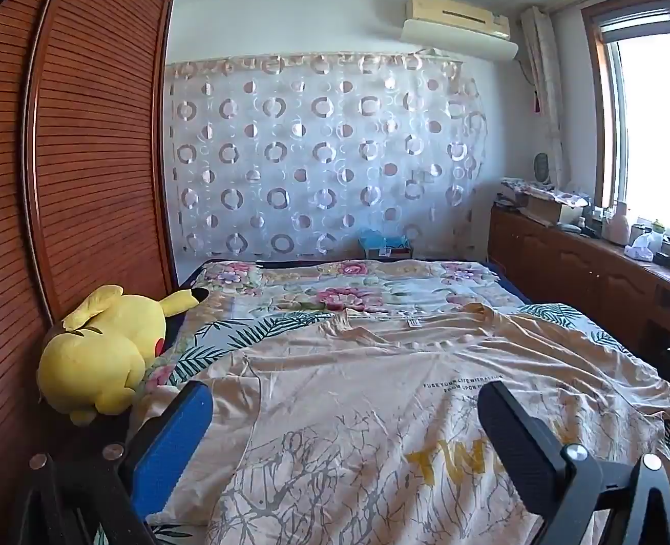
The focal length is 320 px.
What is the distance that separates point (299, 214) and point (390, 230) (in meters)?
0.642

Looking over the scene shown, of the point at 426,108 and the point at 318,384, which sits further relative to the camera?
the point at 426,108

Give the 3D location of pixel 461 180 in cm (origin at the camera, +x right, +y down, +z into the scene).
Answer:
(90.1, -67.5, 209.5)

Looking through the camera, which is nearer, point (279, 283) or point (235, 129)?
point (279, 283)

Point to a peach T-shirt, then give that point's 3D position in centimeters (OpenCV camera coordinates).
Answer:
(377, 415), at (4.1, 13.7, 28.3)

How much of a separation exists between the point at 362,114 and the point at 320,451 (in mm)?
2098

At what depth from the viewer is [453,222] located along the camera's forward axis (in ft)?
7.171

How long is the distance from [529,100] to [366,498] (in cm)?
278.6

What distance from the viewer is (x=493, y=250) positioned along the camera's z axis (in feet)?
7.138

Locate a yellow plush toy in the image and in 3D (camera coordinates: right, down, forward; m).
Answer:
(106, 348), at (-0.460, 0.140, 0.499)

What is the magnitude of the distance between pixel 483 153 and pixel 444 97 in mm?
501

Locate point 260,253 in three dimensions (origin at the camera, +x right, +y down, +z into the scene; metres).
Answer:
(-0.521, -0.136, 2.180)

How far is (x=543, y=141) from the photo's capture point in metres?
1.872

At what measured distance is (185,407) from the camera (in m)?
0.082

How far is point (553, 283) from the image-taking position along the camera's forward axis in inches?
59.74

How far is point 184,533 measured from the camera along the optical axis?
15.4 cm

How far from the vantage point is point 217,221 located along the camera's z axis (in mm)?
2086

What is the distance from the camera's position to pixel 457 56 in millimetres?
1808

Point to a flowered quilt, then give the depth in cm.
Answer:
(352,286), 132.3 cm

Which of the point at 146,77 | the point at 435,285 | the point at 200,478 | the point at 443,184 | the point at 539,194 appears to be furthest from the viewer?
the point at 443,184

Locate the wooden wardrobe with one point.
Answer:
(70, 158)
